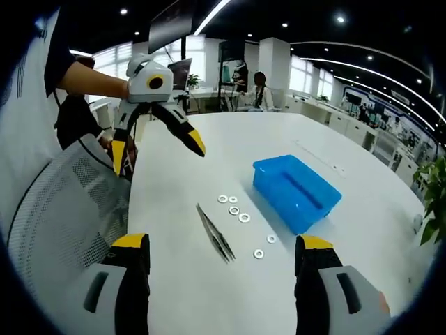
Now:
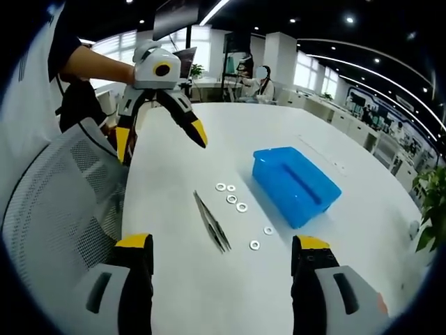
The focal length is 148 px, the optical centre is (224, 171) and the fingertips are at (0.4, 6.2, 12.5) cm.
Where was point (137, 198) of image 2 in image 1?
[139, 212]
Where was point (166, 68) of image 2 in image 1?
[159, 81]
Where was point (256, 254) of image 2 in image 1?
[260, 262]
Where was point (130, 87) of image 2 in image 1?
[125, 101]
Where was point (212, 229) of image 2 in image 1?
[216, 241]
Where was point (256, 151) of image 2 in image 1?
[255, 162]
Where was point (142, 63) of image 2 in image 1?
[135, 77]
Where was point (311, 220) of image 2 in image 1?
[313, 226]
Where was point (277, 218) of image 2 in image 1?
[279, 226]
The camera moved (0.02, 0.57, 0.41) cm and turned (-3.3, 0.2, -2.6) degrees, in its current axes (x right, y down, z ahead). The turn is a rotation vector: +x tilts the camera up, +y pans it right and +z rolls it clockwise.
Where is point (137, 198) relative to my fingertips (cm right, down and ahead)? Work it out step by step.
Match in image 1: (139, 212)
Lens distortion: too large to triangulate
Depth ≈ 23.8 cm
Right of the camera ≈ -16.1 cm
Down from the camera ≈ 5.1 cm
Offset = (right, down, depth) − fingertips = (-16.1, 5.1, 23.8) − (0.4, 6.2, 12.5) = (-16.5, -1.1, 11.3) cm
Between the fingers? no
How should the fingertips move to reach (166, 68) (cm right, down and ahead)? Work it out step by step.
Match in image 1: (159, 81)
Lens distortion: too large to triangulate
Depth ≈ 17.6 cm
Right of the camera ≈ -9.0 cm
Down from the camera ≈ -15.8 cm
Offset = (right, down, depth) − fingertips = (-9.0, -15.8, 17.6) − (0.4, 6.2, 12.5) = (-9.4, -22.0, 5.1) cm
Between the fingers? no
